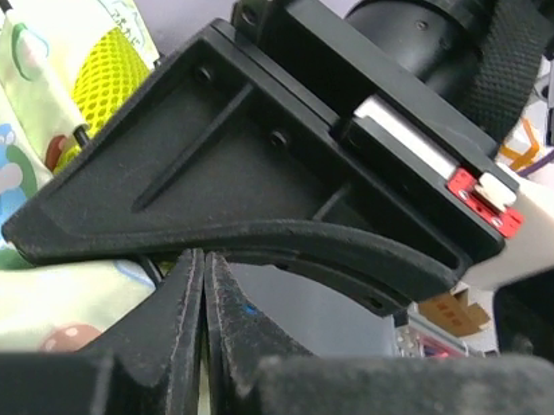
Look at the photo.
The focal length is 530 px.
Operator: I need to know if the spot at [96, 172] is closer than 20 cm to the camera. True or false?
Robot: True.
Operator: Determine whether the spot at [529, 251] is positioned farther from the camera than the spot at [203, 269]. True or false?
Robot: True.
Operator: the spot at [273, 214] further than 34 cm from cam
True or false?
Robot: False.
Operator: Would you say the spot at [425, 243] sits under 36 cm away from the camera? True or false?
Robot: True.
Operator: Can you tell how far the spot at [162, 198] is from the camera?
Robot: 14.8 cm.
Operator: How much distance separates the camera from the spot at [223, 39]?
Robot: 15.0 cm.
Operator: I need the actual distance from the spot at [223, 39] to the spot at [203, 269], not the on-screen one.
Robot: 6.6 cm.
